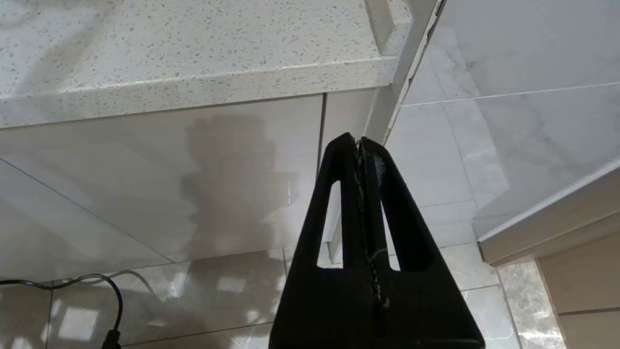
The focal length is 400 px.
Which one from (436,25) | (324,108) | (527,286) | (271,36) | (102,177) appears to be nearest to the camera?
(436,25)

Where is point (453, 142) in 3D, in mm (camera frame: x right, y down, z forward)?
(149, -33, 405)

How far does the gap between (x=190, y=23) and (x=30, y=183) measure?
1.008 ft

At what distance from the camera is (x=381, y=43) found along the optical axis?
0.281 m

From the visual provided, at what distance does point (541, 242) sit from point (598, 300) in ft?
0.696

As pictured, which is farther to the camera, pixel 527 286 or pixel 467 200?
pixel 527 286

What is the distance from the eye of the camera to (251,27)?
29.9cm

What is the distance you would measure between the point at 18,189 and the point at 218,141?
0.867 feet

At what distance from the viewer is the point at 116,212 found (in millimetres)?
594

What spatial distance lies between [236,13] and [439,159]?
10.63 inches

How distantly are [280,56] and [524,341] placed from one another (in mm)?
962

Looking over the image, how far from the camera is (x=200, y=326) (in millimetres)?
968

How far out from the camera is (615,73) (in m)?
0.314

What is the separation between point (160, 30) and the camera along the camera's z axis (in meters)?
0.299

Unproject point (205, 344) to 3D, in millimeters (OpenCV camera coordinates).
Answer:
(-251, 409, 960)

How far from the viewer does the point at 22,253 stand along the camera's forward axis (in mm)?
745

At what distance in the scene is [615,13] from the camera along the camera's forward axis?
246 mm

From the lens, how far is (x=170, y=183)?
0.514 m

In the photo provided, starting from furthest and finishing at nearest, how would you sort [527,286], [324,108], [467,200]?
1. [527,286]
2. [467,200]
3. [324,108]

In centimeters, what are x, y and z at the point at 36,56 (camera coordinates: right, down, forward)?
(-20.2, -8.7, 29.1)

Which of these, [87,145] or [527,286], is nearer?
[87,145]

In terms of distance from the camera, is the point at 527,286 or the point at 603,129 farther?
the point at 527,286

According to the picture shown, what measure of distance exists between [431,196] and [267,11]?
379 millimetres
